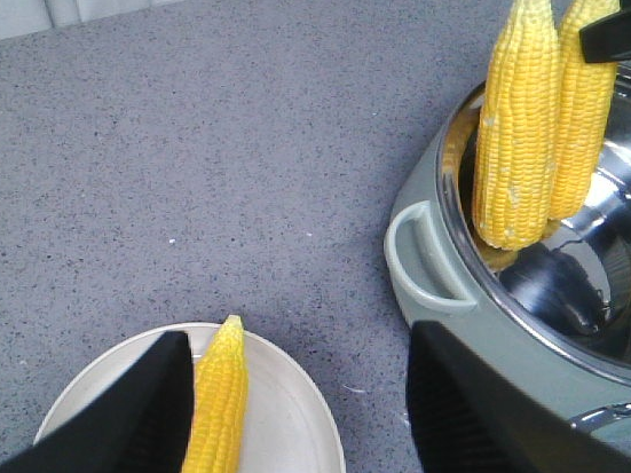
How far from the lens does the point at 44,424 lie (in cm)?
35.3

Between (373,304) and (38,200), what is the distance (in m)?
0.276

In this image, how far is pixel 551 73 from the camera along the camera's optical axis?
1.121ft

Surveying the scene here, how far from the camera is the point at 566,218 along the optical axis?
434 mm

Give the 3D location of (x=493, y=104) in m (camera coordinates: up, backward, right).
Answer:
(0.083, -0.359, 0.111)

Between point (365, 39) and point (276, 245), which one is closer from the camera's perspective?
point (276, 245)

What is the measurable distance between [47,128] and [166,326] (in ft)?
0.695

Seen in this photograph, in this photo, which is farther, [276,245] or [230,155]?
[230,155]

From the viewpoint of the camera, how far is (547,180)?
1.257ft

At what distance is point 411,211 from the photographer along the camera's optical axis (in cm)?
34.5

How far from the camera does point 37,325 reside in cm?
40.1

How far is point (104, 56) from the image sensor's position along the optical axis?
514 millimetres

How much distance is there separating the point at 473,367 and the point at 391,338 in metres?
0.339

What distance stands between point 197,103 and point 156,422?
0.452 metres

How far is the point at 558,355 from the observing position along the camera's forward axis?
1.029 feet

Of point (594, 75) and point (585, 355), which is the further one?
point (594, 75)

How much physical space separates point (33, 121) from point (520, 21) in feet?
1.262

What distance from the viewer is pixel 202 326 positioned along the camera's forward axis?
0.390 metres

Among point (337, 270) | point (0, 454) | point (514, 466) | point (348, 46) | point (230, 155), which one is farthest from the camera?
point (348, 46)

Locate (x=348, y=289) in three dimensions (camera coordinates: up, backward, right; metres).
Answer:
(-0.041, -0.446, 0.026)

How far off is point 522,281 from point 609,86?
0.505 ft

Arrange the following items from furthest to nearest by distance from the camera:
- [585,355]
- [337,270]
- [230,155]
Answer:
1. [230,155]
2. [337,270]
3. [585,355]

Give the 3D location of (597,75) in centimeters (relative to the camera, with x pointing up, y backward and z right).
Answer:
(10.3, -36.4, 17.8)
